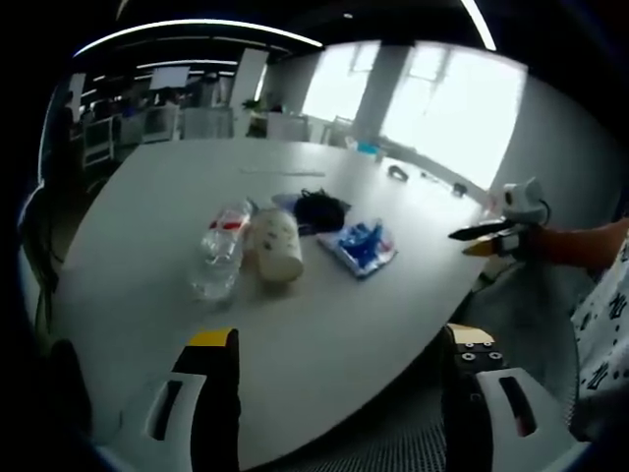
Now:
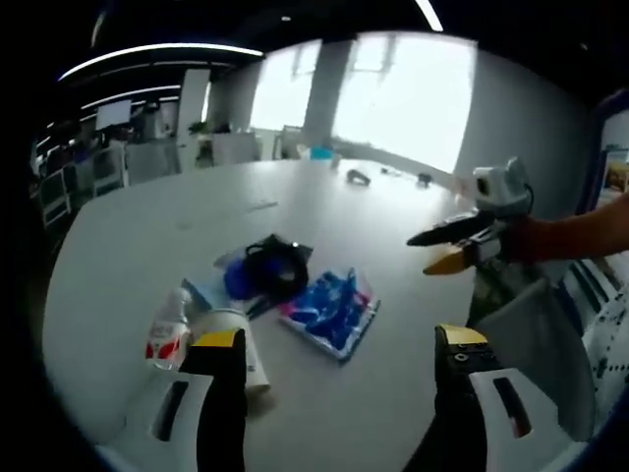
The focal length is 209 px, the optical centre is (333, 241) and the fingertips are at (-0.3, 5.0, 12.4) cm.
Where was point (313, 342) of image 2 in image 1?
[341, 258]
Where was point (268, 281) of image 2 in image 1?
[313, 216]
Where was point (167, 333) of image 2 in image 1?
[233, 216]
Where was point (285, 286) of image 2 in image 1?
[326, 222]
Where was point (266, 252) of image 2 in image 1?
[315, 198]
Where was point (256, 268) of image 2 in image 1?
[304, 206]
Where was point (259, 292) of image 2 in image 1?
[305, 222]
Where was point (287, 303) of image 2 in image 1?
[325, 233]
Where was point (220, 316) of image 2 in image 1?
[279, 212]
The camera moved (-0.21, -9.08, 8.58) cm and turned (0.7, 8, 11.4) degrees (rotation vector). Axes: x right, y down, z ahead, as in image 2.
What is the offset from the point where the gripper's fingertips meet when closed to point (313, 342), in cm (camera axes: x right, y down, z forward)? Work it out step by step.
Same point in image 1: (341, 258)
Lens distortion: too large to triangulate
Depth ≈ 24.5 cm
Right of the camera ≈ -2.6 cm
Down from the camera ≈ 12.8 cm
From the fingertips = (right, down, depth) - fingertips = (-2.6, 12.8, 24.5) - (-0.3, 5.0, 12.4) = (-2.3, 7.8, 12.1) cm
Is that point where the fingertips would close? no
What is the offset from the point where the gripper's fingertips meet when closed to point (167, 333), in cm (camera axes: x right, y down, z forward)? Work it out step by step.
Same point in image 1: (233, 216)
Lens distortion: too large to triangulate
Depth ≈ 14.4 cm
Right of the camera ≈ -16.7 cm
Down from the camera ≈ 9.2 cm
From the fingertips = (right, down, depth) - fingertips = (-16.7, 9.2, 14.4) - (-0.3, 5.0, 12.4) = (-16.4, 4.2, 2.0) cm
Is that point where the fingertips would close? no
